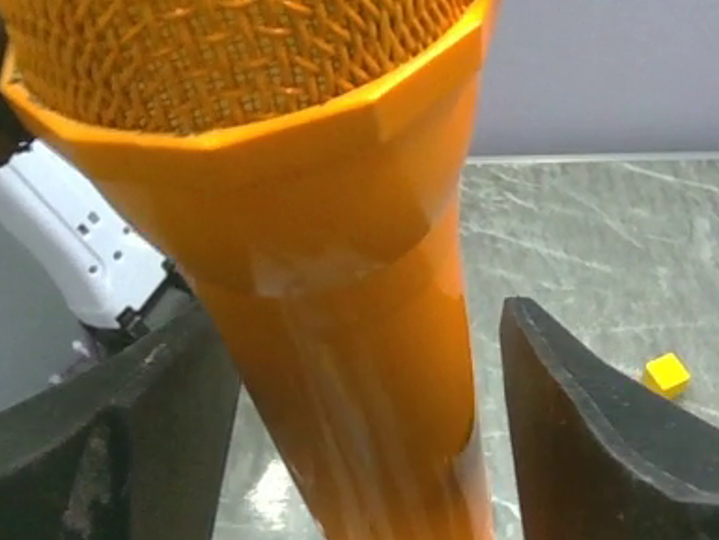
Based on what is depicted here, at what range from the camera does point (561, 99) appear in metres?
0.780

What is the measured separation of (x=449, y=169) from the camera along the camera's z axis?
81 mm

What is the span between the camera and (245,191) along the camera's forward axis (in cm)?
7.0

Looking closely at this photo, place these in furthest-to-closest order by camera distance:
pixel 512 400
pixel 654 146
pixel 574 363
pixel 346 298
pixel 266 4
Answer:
1. pixel 654 146
2. pixel 512 400
3. pixel 574 363
4. pixel 346 298
5. pixel 266 4

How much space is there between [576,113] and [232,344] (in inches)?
29.56

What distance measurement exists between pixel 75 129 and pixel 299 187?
0.065 feet

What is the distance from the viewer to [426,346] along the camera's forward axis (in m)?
0.095

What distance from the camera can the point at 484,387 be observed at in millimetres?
657

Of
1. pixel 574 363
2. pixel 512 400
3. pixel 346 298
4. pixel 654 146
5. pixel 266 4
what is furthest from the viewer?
pixel 654 146

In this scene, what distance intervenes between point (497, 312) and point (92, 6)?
0.652 metres

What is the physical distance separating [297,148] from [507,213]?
710mm

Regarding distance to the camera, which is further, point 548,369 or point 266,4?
point 548,369

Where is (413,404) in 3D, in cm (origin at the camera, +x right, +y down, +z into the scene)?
(0.7, 1.6, 9.9)

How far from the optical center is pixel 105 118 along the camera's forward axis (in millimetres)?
69

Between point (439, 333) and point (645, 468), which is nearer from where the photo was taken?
point (645, 468)

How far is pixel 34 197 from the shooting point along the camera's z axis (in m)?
0.500

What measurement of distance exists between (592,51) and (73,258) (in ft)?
1.601

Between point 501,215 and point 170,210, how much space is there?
27.69 inches

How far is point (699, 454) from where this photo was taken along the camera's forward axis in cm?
7.6

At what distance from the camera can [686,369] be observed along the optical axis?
618 millimetres

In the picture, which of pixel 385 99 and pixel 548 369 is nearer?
pixel 385 99

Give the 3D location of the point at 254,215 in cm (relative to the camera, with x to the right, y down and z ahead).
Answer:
(-0.9, -0.5, 7.3)

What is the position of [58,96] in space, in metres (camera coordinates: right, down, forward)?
(-0.026, -0.015, 0.071)
